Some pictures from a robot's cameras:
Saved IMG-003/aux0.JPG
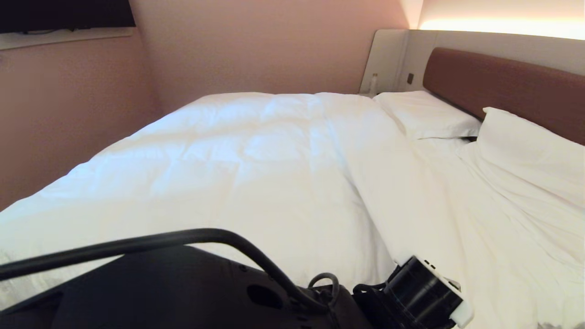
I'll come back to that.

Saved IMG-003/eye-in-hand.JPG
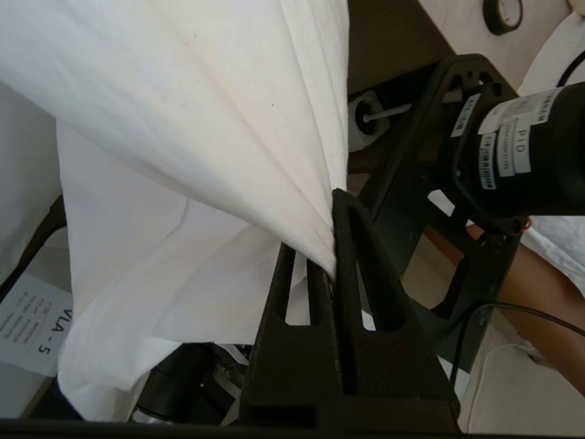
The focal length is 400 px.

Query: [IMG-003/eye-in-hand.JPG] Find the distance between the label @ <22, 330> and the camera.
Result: 0.526 meters
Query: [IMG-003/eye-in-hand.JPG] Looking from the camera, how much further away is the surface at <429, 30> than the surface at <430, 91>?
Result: 0.167 meters
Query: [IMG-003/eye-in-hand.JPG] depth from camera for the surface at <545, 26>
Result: 0.582 meters
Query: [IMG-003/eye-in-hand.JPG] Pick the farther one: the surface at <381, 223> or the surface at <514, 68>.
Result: the surface at <514, 68>
